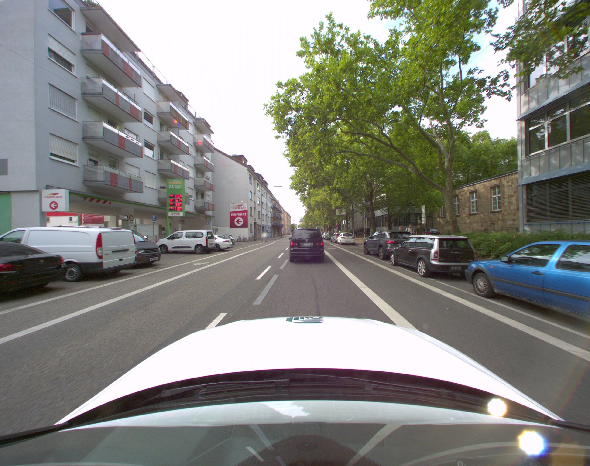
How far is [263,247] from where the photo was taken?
2306 centimetres

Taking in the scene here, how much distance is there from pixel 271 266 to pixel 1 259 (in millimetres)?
7590

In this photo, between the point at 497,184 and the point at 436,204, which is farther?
the point at 436,204

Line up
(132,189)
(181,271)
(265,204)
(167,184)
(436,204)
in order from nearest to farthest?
(181,271), (132,189), (167,184), (436,204), (265,204)

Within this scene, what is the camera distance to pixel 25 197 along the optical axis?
12.7m

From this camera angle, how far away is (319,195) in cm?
4901

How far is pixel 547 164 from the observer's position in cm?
1161

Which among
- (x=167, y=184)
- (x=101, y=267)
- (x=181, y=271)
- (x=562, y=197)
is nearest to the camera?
(x=101, y=267)

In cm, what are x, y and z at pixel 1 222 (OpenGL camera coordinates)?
(-1597, 57, -1280)

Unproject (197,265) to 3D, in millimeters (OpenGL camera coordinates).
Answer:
(-4908, -1596, -11559)

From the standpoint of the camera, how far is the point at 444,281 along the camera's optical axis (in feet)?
22.4

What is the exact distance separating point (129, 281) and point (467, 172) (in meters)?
54.8

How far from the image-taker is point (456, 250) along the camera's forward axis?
7.00m

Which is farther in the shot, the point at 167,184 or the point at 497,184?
the point at 497,184

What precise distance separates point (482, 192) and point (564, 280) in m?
33.3

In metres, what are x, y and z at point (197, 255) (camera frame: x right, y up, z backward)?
(-6.97, -1.60, -16.47)

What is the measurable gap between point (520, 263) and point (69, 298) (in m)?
10.5

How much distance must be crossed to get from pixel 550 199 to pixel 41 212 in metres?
27.5

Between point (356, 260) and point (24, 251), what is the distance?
1204 cm

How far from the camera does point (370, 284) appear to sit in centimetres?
643

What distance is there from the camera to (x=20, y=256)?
249 inches

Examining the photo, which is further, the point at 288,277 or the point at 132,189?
the point at 132,189

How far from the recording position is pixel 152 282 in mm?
7737
